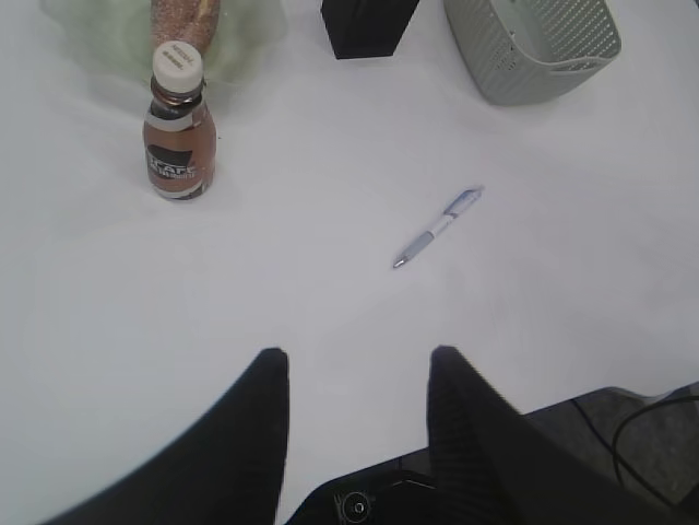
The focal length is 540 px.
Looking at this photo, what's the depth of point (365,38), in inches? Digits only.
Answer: 23.2
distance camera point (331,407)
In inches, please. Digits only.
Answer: 18.5
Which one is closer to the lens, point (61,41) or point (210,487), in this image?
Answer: point (210,487)
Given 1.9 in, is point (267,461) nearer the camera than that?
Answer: No
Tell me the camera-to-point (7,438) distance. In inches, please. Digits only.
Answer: 15.7
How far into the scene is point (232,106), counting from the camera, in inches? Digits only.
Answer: 21.7
